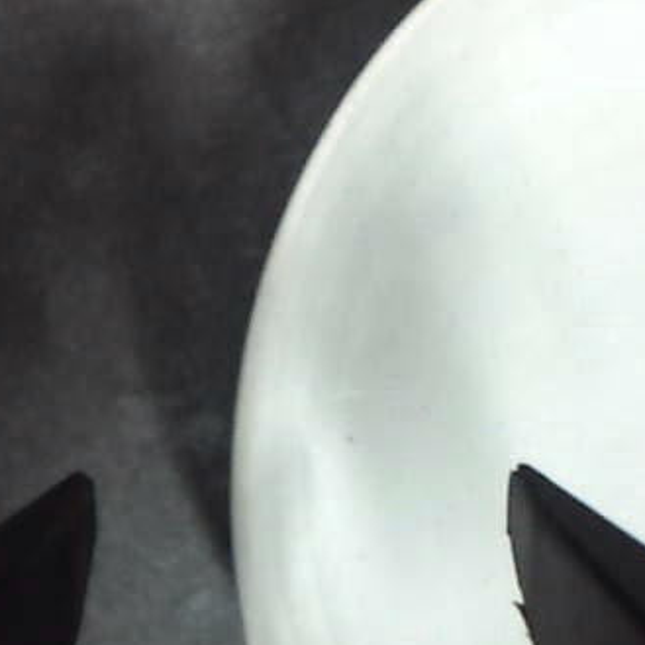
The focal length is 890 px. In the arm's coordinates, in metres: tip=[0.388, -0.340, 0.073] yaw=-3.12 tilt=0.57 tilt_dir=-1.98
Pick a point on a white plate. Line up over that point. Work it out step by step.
White plate: at (596, 242)
Going straight down, the gripper lands at: (278, 486)
Offset right in the image ≈ 0.069 m
Offset up in the image ≈ 0.047 m
Image right, in the arm's axes = (cos(yaw), sin(yaw)) = (cos(-3.12), sin(-3.12)) = (-1.000, -0.022)
Image up, in the arm's axes = (-sin(yaw), cos(yaw)) = (0.022, -1.000)
Move = offset right × image right + offset up × image up = 0.069 × (-1.000, -0.022) + 0.047 × (0.022, -1.000) = (-0.068, -0.049) m
Target = tip + move = (0.388, -0.340) + (-0.068, -0.049) = (0.320, -0.389) m
Length of the move = √((-0.068)² + (-0.049)²) = 0.084 m
Lined up before the move (within 0.02 m)? 0.084 ≥ 0.02, so no
